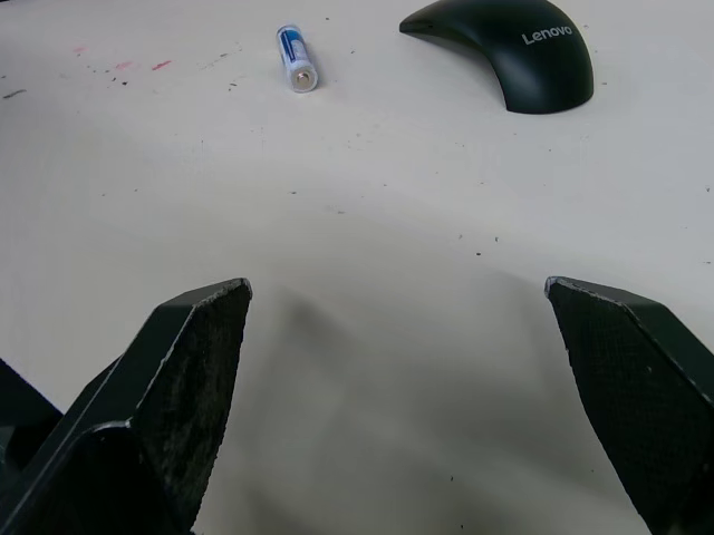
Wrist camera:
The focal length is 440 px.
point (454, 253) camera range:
12.9 centimetres
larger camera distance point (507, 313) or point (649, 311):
Point (507, 313)
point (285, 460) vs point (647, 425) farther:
Point (285, 460)
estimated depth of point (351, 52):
21.6 centimetres
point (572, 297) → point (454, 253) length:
4.0 centimetres
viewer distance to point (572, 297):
9.5 centimetres
